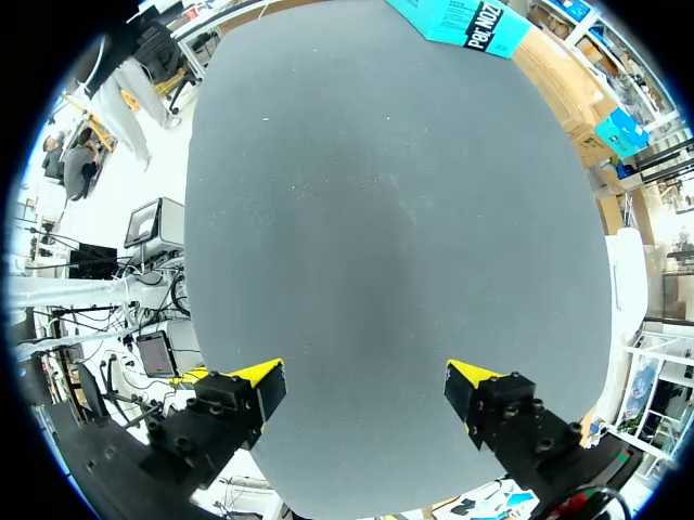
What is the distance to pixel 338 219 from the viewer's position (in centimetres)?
23.1

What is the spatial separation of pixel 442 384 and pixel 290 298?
0.193 meters

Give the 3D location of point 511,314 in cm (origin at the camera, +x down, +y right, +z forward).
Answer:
(4.7, 18.2, 23.1)

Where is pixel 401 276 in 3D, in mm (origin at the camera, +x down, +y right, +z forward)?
(1, 41, 230)

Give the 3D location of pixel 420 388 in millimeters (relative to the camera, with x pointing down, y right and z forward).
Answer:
(125, 65, 226)

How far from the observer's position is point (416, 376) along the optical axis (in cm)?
22.6

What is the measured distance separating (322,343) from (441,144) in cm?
27.3

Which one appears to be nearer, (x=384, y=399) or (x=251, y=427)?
(x=251, y=427)

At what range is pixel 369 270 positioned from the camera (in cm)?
23.0

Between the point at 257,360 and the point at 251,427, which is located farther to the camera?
the point at 257,360

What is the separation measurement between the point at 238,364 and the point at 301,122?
0.305m

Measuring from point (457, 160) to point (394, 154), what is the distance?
8.0 cm

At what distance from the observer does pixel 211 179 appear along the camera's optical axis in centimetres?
23.1

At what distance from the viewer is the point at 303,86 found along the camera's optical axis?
23.8 centimetres

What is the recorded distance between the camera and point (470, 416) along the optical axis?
0.072m

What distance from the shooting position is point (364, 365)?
0.226 m

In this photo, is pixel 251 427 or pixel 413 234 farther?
pixel 413 234

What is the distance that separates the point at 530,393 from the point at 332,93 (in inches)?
14.16

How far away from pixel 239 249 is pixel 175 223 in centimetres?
91.7

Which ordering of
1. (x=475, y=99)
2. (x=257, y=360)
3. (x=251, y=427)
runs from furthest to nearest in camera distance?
1. (x=475, y=99)
2. (x=257, y=360)
3. (x=251, y=427)

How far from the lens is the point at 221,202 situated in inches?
9.04

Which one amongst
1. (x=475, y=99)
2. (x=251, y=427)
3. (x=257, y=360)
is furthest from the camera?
(x=475, y=99)

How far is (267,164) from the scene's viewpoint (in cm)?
23.2
